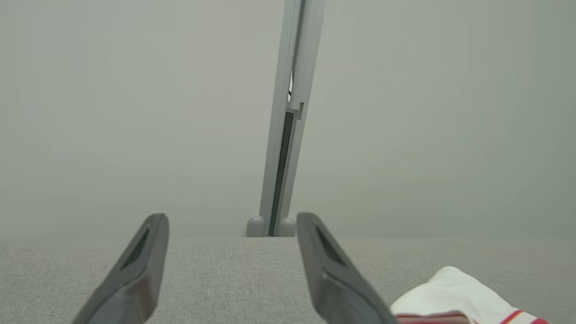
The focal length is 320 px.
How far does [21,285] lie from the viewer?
255mm

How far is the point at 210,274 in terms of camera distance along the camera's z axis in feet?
1.034

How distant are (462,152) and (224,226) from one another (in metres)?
0.588

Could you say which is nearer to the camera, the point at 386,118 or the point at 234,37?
the point at 234,37

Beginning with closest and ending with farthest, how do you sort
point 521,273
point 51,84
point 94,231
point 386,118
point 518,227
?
point 521,273 → point 51,84 → point 94,231 → point 386,118 → point 518,227

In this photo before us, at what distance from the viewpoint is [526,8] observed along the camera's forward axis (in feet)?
2.469

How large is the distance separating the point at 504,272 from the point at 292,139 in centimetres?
43.2

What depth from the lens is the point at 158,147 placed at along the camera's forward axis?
63.8cm

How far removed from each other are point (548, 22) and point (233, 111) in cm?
69.9

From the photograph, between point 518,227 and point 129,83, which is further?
point 518,227

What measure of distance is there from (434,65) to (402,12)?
0.132 metres

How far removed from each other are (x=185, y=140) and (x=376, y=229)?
1.696 feet

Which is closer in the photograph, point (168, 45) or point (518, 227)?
point (168, 45)

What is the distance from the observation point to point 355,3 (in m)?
0.663

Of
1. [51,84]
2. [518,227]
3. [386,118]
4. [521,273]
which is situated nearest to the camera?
[521,273]

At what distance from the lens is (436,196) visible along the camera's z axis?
2.790 feet

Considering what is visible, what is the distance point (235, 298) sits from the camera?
0.284 meters

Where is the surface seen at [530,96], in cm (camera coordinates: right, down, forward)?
(55.4, -14.7, 82.3)

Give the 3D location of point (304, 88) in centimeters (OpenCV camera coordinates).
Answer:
(3.3, -14.7, 68.6)

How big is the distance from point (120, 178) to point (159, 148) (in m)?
0.104

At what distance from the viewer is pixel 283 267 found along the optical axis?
351 mm

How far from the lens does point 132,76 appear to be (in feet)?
1.930

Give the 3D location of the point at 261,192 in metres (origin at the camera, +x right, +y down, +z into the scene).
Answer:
(-0.057, 0.068, 0.732)
